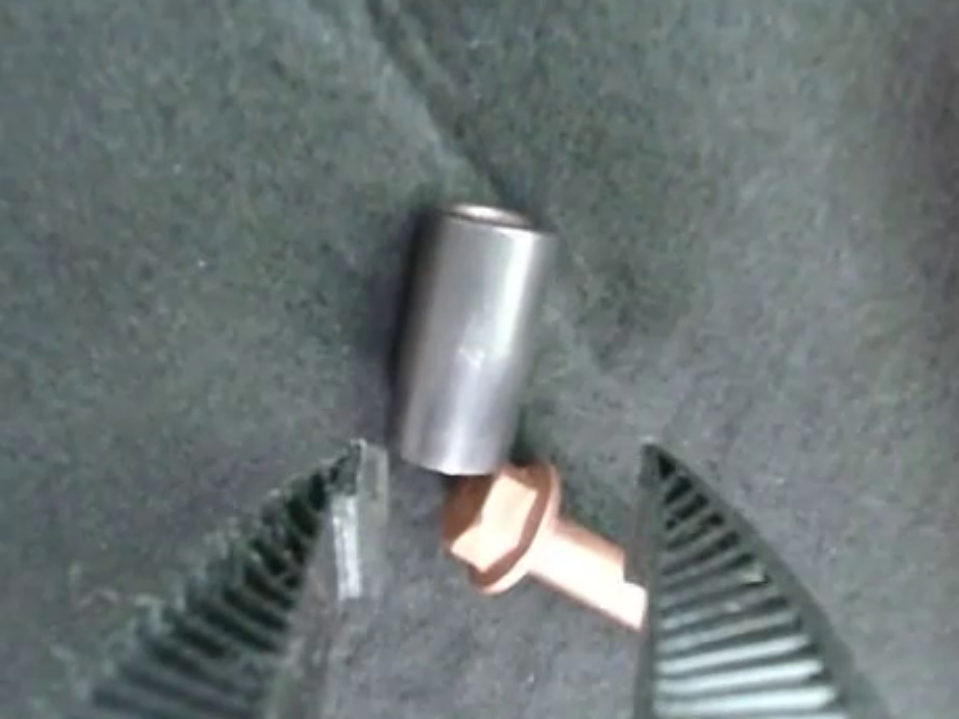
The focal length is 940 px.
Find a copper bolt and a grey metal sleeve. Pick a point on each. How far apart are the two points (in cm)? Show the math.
Copper bolt: at (536, 549), depth ≈ 14.7 cm
Grey metal sleeve: at (476, 340), depth ≈ 13.9 cm
Gap across the image ≈ 3.4 cm
Depth gap = 14.7 − 13.9 = 0.8 cm
Distance = √(gap across the image² + depth gap²) = √(3.4² + 0.8²) = 3.5 cm
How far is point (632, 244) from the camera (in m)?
0.15
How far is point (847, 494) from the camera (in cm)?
16.2
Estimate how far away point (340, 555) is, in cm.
11.9
